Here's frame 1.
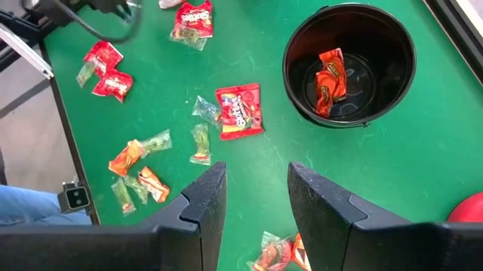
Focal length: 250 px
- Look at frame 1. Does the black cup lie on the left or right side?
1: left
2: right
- 2
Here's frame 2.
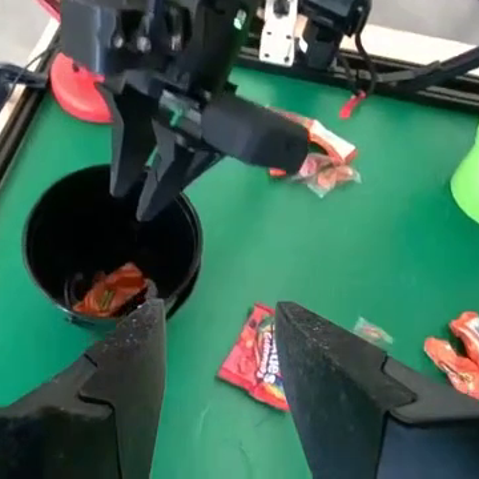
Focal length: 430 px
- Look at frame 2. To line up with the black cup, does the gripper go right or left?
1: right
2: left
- 2
